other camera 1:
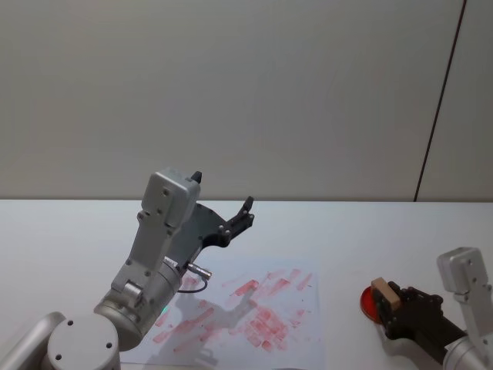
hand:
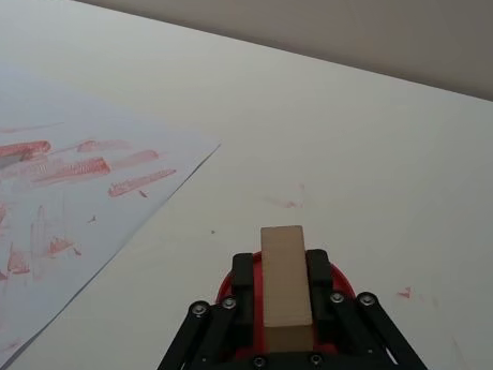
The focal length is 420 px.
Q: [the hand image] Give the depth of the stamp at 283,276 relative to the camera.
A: Looking through the camera, the stamp at 283,276 is about 157 millimeters away.
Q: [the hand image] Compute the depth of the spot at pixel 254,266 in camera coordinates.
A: The camera is separated from the spot at pixel 254,266 by 168 millimeters.
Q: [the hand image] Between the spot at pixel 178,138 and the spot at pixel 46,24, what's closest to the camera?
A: Out of the spot at pixel 178,138 and the spot at pixel 46,24, closest to the camera is the spot at pixel 178,138.
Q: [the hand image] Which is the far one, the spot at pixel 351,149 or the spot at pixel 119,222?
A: Of the spot at pixel 351,149 and the spot at pixel 119,222, the more remote from the camera is the spot at pixel 351,149.
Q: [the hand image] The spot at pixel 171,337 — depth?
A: The camera sees the spot at pixel 171,337 at a depth of 202 millimeters.
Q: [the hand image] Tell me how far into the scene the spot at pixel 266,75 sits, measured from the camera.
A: The depth at the spot at pixel 266,75 is 374 millimeters.
